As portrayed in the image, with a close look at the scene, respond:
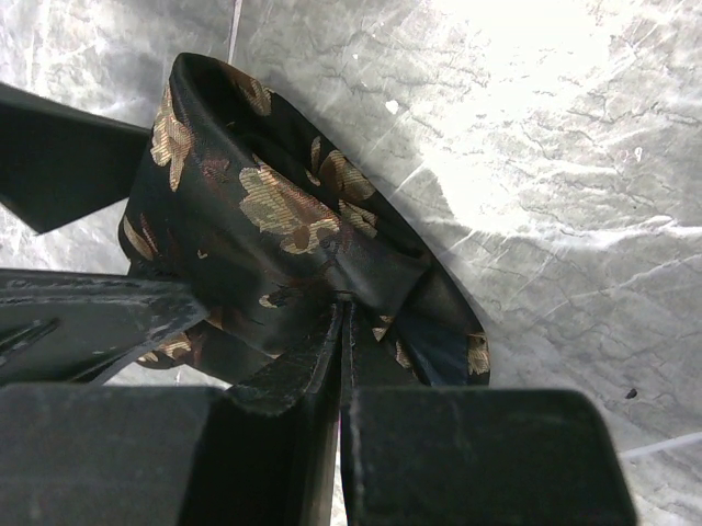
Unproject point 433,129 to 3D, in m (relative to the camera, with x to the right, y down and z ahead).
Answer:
(0.022, -0.038, 0.126)

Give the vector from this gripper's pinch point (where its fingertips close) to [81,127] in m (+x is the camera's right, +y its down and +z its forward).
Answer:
(-0.099, -0.068, 0.011)

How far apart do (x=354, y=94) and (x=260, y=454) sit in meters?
0.115

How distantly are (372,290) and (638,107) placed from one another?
3.13 inches

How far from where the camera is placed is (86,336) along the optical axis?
0.371 ft

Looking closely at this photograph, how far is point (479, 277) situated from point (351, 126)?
0.064m

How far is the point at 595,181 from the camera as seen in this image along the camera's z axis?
0.108m

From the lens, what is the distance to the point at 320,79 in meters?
0.141

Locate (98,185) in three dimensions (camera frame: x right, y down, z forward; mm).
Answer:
(-110, -31, 180)

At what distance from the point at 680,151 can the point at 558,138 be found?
0.086 ft

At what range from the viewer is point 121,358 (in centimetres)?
12.1

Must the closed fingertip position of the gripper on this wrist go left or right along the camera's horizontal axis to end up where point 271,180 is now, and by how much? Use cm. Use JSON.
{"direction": "left", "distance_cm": 1.8}

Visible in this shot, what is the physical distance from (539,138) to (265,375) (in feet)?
0.293

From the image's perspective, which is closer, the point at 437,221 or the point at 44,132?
the point at 437,221

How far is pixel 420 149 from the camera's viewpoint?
13.0 cm

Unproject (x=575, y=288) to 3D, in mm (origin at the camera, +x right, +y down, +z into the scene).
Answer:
(60, 8, 119)

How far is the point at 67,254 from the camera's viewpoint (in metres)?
0.291

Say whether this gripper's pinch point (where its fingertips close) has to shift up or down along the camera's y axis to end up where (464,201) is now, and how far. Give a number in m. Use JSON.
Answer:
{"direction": "up", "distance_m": 0.036}

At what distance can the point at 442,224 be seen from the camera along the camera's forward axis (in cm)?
13.4

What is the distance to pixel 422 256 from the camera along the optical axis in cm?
13.1

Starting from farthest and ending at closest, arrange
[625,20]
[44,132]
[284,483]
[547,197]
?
[44,132]
[547,197]
[625,20]
[284,483]

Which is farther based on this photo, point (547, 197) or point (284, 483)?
point (547, 197)

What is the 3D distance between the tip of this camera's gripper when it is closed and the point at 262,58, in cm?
9.4

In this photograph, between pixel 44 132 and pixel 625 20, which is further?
pixel 44 132

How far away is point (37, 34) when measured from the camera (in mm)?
222

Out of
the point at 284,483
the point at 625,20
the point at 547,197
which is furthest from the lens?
the point at 547,197
